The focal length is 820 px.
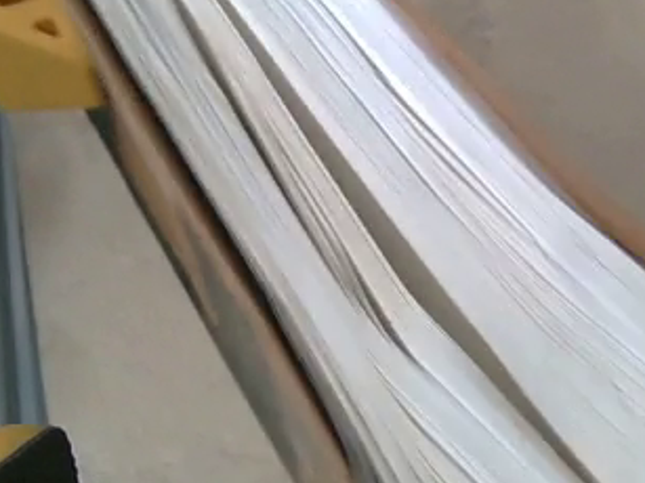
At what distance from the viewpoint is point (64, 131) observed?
2.111 ft

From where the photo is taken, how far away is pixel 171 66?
0.113 m

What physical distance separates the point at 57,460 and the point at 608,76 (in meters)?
0.487

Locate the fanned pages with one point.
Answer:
(383,236)

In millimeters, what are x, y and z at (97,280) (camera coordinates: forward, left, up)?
(519, 134, -22)

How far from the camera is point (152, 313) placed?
1.596ft

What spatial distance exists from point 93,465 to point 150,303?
0.326 feet

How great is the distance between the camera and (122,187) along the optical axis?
576 mm

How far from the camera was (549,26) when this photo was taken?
56.8 cm

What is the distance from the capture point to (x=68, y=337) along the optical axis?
495 mm

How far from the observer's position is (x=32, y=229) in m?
0.572

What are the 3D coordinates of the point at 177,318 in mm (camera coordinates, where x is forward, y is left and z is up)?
(479, 79, -42)

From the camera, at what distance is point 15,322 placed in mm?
516
